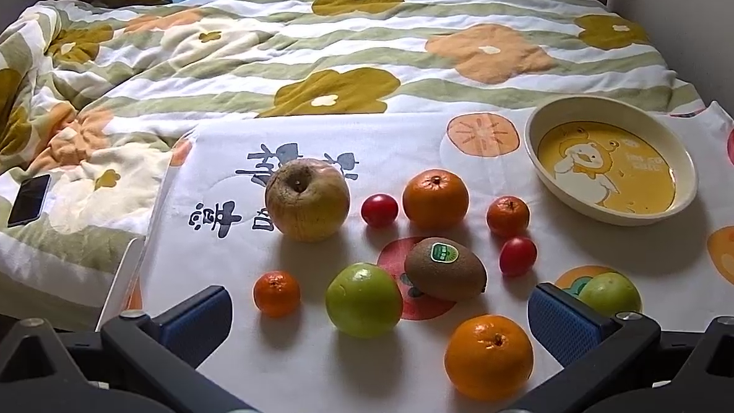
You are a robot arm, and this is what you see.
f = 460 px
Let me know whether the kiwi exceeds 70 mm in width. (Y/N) N
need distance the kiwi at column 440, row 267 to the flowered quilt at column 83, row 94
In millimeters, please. 1045
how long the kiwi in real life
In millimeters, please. 65
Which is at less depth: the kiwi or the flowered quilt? kiwi
